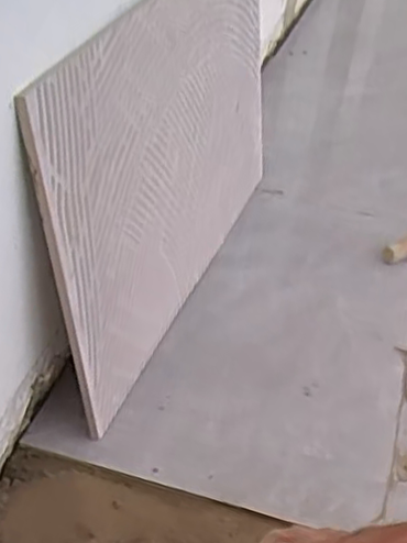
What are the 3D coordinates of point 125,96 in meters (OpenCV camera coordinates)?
(-0.070, -0.156, 0.710)

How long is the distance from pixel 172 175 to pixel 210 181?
0.16m

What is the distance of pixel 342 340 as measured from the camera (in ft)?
2.99

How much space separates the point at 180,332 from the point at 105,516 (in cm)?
26.7

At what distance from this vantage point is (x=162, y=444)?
754 millimetres

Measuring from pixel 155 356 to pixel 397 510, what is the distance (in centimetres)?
31.3

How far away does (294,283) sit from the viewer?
103.2 cm

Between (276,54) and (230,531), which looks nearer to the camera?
(230,531)

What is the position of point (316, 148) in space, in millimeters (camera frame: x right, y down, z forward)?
(204, -218, 1403)

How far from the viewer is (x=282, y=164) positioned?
4.343 ft

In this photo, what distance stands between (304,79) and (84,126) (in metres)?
1.09

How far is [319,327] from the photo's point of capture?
3.048 feet

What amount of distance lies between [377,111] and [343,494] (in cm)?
102.6

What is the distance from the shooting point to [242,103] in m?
1.07

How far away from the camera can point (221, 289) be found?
993 millimetres

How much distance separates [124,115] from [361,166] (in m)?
0.76

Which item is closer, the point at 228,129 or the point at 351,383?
the point at 351,383

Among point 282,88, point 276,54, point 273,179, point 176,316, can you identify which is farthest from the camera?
point 276,54

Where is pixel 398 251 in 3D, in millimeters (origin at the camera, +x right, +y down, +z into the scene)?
(272, -27, 1064)

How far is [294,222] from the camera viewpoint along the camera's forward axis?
45.90 inches

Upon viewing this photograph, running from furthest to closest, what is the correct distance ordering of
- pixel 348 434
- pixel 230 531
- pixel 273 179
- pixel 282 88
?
pixel 282 88 > pixel 273 179 > pixel 348 434 > pixel 230 531

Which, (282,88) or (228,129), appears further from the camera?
(282,88)

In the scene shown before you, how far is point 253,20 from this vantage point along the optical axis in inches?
42.43
